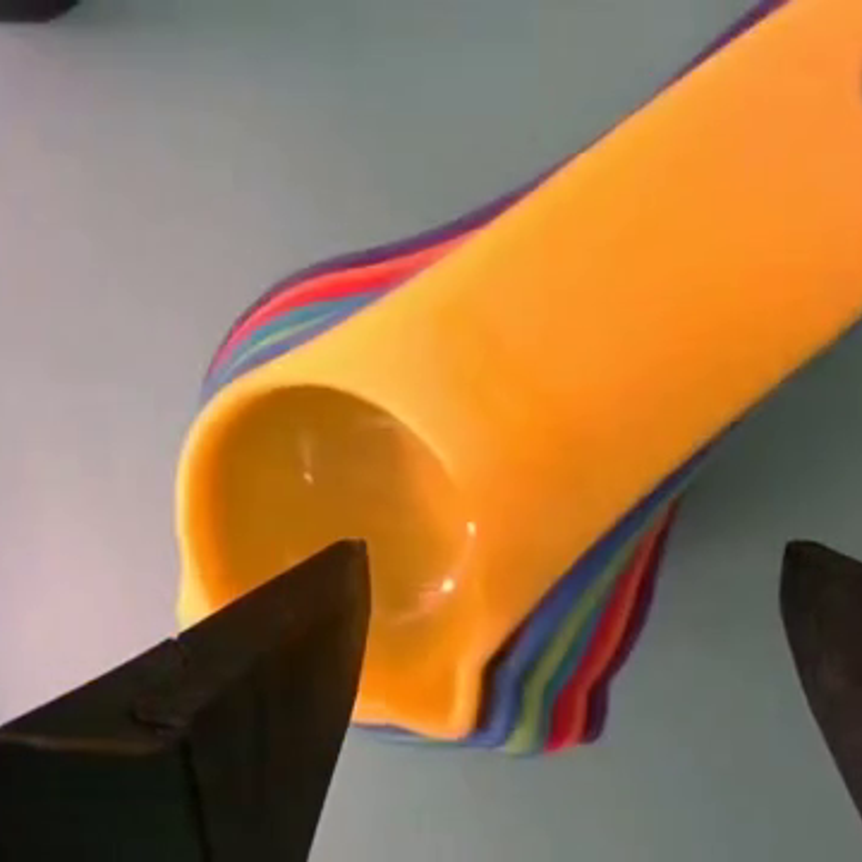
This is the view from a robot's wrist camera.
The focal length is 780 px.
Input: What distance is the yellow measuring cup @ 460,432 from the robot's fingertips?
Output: around 1.4 in
